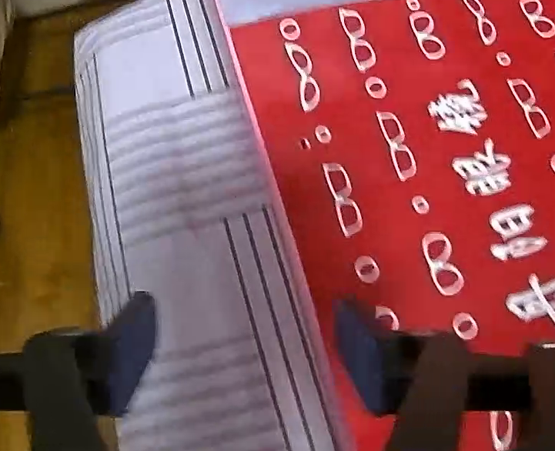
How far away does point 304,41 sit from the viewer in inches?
11.08

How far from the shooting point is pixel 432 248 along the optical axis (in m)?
0.252

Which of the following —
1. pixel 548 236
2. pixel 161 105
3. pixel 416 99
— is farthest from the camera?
pixel 161 105

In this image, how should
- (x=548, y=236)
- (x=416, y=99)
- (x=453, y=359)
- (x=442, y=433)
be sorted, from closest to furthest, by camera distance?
1. (x=442, y=433)
2. (x=453, y=359)
3. (x=548, y=236)
4. (x=416, y=99)

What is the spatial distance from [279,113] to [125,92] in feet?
0.341

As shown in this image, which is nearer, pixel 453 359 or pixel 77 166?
pixel 453 359

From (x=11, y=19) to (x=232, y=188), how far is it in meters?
0.944

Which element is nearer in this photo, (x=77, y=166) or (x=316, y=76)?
(x=316, y=76)

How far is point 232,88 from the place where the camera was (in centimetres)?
31.0

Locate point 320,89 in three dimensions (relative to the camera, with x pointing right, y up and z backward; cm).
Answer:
(2.2, 6.7, -27.7)

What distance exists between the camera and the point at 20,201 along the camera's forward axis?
1059 mm

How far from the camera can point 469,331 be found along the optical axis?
23.6cm

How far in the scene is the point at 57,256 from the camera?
100.7 cm

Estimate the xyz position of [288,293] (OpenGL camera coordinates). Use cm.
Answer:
(0.5, -3.2, -26.6)

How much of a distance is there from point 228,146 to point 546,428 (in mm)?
248

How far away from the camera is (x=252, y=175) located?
0.950ft

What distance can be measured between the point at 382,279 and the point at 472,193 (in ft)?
0.195

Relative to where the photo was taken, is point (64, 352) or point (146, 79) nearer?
point (64, 352)

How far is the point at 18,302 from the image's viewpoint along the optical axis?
0.983 meters

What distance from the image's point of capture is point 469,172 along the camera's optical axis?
10.30 inches

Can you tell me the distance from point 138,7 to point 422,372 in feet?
1.072

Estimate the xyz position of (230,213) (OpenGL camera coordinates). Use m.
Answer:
(-0.023, 0.006, -0.284)

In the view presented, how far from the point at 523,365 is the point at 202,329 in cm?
19.5
